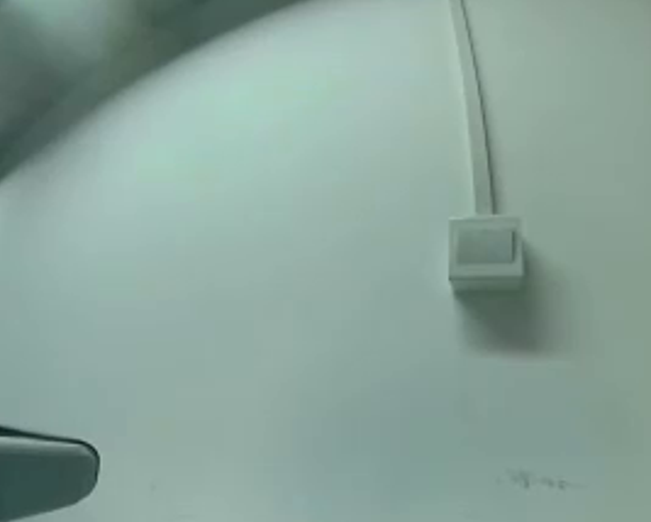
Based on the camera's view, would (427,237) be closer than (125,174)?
Yes

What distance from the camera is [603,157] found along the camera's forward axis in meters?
0.454

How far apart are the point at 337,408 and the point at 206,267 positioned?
0.361 meters

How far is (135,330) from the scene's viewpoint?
673 mm

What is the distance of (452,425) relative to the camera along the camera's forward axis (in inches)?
15.12

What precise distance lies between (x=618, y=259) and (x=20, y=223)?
175.4 cm

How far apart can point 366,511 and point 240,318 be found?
34.5cm

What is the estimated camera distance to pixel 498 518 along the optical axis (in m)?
0.317

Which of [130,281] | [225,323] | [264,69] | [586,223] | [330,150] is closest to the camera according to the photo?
[586,223]

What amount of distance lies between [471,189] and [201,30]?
1116mm

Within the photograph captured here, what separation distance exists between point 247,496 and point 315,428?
145mm

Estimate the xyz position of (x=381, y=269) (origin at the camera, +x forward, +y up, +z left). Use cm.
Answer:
(51.3, -1.1, -7.8)

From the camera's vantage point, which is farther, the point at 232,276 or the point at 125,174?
the point at 125,174

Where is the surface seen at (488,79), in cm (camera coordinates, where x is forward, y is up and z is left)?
(59.2, 31.9, -27.2)

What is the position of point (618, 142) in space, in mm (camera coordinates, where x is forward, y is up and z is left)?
(454, 190, -416)

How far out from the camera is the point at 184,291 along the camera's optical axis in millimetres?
656

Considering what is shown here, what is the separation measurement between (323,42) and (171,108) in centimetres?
44.4

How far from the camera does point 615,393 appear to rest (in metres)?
0.327

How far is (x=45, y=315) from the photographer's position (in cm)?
86.9

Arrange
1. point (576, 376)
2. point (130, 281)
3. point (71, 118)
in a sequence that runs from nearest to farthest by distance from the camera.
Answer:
point (576, 376) < point (130, 281) < point (71, 118)

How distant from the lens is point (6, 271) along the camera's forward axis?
44.59 inches

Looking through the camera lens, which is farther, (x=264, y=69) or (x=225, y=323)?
(x=264, y=69)

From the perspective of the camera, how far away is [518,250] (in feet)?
1.325
